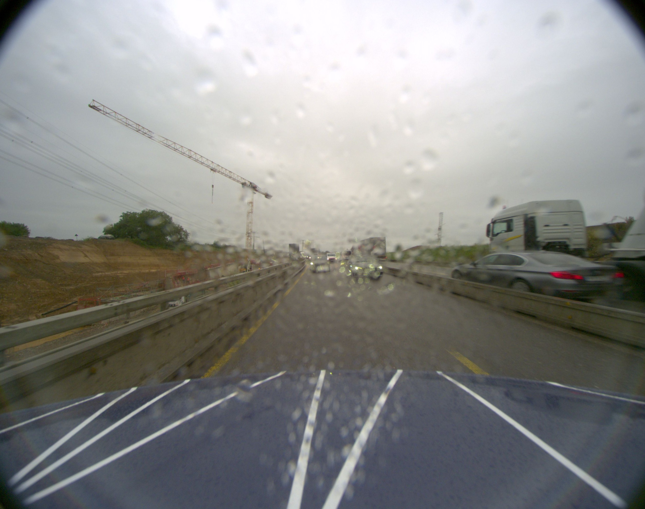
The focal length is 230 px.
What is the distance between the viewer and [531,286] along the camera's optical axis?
19.7 ft

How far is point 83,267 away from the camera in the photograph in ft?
182

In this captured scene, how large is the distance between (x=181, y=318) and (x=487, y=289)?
8730 millimetres

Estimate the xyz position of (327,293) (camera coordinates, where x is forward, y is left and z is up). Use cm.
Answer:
(948, -15, -154)

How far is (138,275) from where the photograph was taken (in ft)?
202

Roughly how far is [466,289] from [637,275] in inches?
133

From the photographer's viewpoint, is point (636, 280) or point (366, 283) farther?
point (366, 283)

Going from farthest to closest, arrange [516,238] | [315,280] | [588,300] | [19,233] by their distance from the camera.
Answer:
[19,233] → [315,280] → [516,238] → [588,300]

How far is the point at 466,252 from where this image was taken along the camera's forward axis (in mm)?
31621

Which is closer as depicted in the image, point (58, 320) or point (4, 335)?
point (4, 335)

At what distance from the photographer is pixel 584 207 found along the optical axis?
25.9 ft

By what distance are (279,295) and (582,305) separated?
8.69m

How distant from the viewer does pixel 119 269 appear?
66.2m

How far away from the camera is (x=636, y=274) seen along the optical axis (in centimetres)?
415

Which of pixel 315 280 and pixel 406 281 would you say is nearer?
pixel 406 281

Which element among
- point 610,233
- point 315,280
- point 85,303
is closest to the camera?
point 610,233

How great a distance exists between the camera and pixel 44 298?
128 feet

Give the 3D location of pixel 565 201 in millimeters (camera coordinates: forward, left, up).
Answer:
(7919, -8470, 1955)

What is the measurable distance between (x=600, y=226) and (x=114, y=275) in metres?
79.8

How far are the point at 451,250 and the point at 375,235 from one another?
12.9m

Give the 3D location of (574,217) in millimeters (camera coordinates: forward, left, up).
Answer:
(7807, -8641, 1362)

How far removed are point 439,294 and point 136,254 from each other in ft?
307

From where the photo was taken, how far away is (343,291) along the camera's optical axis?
32.1 feet
